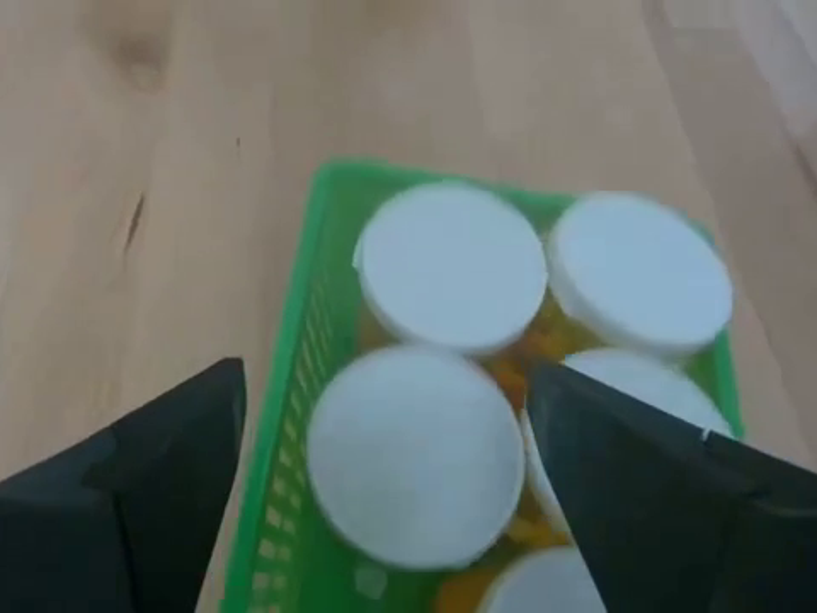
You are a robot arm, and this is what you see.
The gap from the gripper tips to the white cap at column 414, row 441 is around 1.3 cm.
